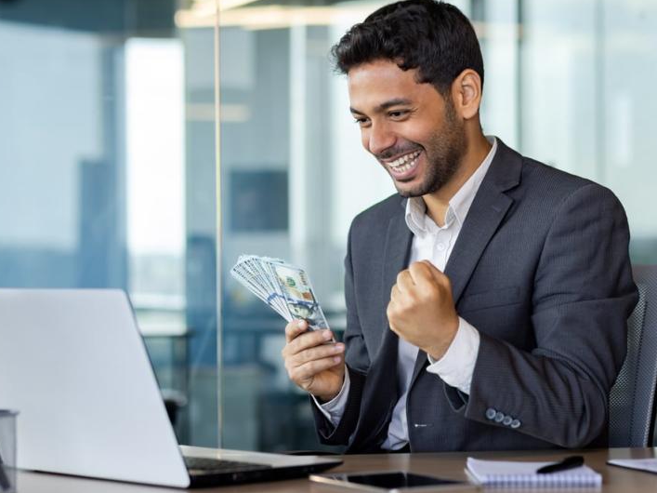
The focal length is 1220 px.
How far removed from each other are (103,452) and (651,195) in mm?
3727

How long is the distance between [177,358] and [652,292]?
270 cm

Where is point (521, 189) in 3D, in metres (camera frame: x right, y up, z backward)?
(0.37, 0.11, -2.37)

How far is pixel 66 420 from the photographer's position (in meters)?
1.75

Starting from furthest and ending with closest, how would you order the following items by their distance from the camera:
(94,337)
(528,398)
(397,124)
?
(397,124)
(528,398)
(94,337)

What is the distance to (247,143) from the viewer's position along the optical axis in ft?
15.5

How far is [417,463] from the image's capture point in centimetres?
185

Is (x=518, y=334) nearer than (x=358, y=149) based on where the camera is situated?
Yes

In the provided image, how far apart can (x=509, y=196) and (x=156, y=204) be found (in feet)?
8.29

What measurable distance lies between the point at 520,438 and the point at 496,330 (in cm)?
20

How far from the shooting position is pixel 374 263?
2.61m

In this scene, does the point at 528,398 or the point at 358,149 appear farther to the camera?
the point at 358,149

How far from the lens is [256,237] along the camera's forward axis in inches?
187

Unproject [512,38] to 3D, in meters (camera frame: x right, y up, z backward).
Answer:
(0.75, 0.85, -4.98)

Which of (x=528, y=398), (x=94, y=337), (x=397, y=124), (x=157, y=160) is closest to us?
(x=94, y=337)

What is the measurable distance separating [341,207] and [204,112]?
0.66m

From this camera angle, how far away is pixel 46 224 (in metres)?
4.69

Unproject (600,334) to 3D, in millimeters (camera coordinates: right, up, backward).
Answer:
(476, -154, -2149)

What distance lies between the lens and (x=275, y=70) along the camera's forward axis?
15.5 ft

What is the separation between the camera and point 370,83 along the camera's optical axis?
2.39m

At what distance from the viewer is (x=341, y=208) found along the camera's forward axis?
15.8 ft

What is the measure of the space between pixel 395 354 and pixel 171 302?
7.89 feet

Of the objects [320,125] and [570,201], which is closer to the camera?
[570,201]
